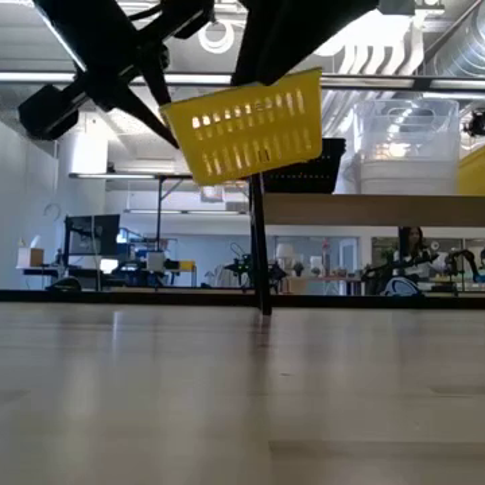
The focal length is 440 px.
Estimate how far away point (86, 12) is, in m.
0.343
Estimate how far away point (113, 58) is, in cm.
36.1
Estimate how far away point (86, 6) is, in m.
0.343
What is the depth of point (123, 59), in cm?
37.4
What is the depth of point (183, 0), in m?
0.349
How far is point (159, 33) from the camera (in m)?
0.374
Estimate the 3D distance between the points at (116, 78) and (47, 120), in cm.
6.5
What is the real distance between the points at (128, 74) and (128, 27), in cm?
9.9
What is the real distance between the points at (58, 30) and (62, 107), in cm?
6.6
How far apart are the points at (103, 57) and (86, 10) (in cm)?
4.4
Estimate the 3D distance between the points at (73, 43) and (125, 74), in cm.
8.9
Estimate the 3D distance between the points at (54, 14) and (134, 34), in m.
0.061
